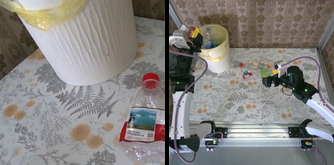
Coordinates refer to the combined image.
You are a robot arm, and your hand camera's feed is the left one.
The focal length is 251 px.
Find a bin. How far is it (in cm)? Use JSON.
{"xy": [82, 39], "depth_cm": 47.7}
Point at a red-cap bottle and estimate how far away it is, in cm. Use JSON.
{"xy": [146, 126], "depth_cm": 41.5}
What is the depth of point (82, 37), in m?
0.473
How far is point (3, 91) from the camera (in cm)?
67.8
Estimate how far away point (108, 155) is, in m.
0.442
